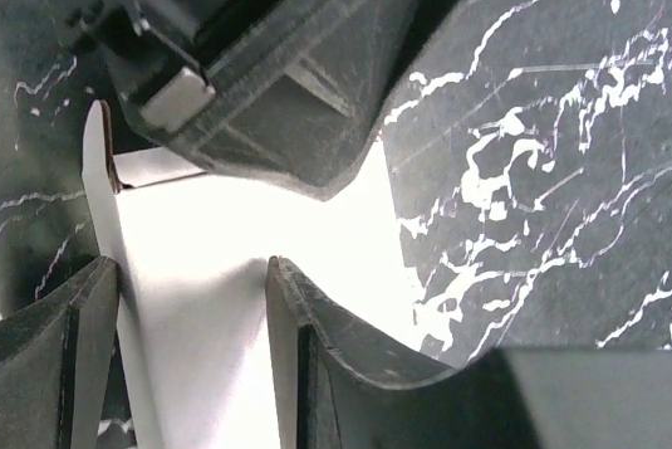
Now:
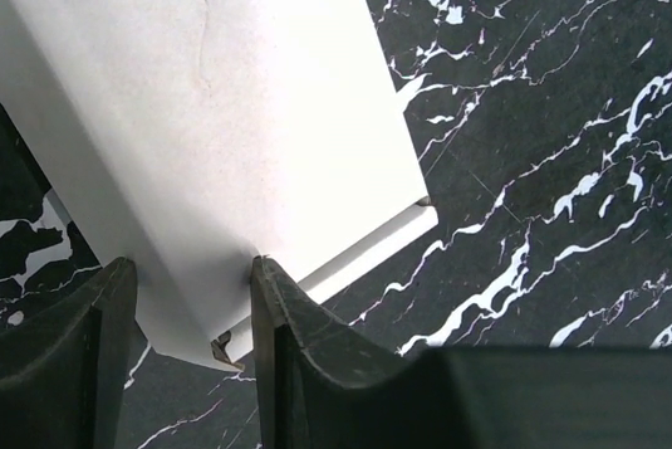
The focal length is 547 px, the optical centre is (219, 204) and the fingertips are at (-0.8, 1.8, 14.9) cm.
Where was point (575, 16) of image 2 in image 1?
[614, 201]
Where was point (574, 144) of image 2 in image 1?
[637, 319]
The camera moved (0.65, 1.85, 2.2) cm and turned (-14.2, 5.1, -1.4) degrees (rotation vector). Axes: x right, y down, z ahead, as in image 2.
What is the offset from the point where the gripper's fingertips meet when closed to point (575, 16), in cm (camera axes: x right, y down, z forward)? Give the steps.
In image 1: (614, 201)
Lens distortion: small
Without the rotation = (614, 201) rotated by (14.2, -5.1, 1.4) degrees = (556, 76)
Shift in y = 76 - 16 = 60 px
Pixels from centre = 76 - 204 = -128 px
Depth = (focal length * move down - pixels from centre * move ahead) / shift = (547 * 1.85 - (-128) * 2.2) / 60 = (1011.95 - (-281.6)) / 60 = 1293.55 / 60 = 21.6 cm
Right of the camera ~ 14.3 cm
Down from the camera ~ -7.5 cm
Offset = (right, down, depth) - fingertips = (14.3, -7.5, 21.6) - (-0.8, 1.8, 14.9) = (15.1, -9.3, 6.7) cm
Would the fingertips close on that exact spot? no
